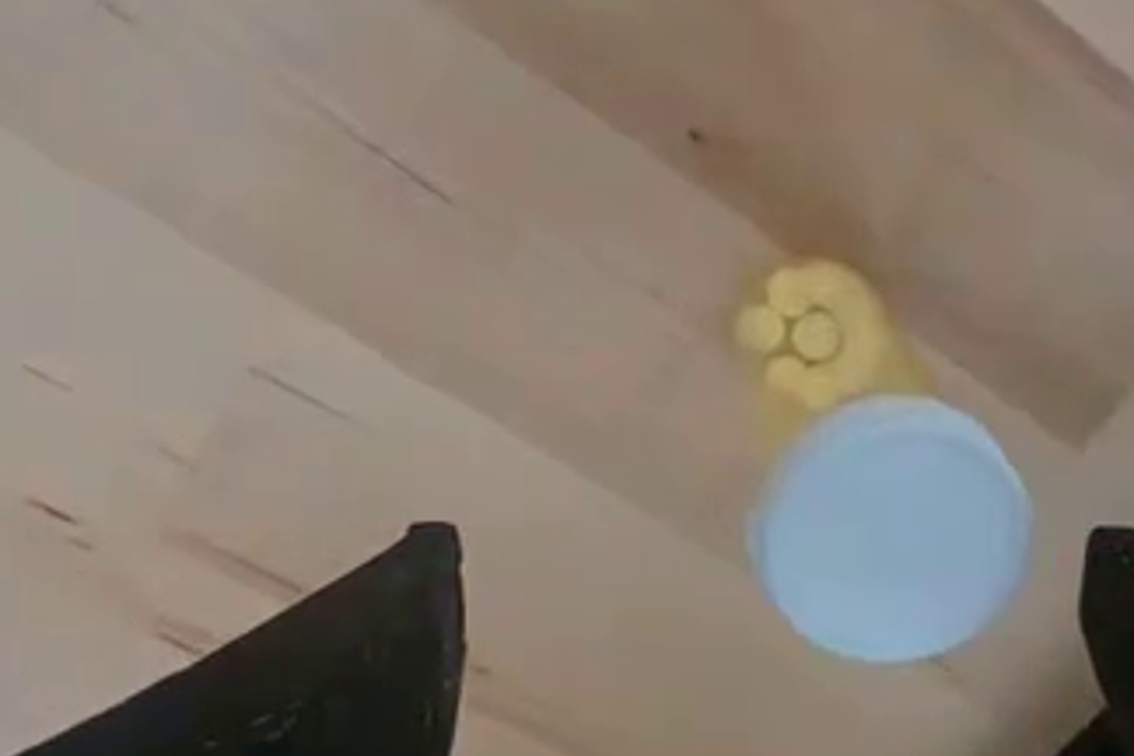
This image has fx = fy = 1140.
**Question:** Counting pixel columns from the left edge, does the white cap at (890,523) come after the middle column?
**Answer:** yes

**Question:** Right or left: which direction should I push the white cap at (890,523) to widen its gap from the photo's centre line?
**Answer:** right

